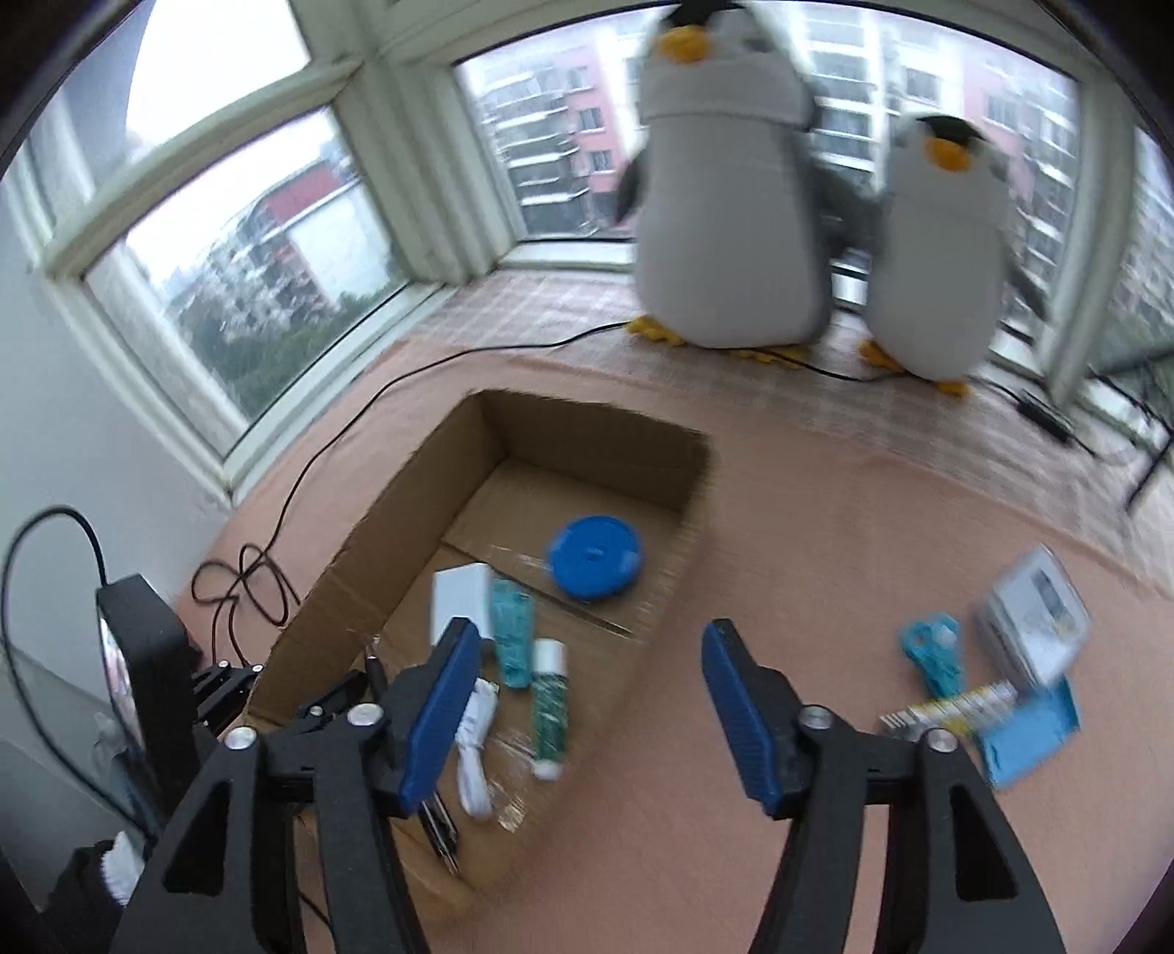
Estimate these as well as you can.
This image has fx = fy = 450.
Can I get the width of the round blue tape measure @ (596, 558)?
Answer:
4.9 cm
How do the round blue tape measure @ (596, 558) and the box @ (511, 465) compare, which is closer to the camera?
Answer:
The round blue tape measure
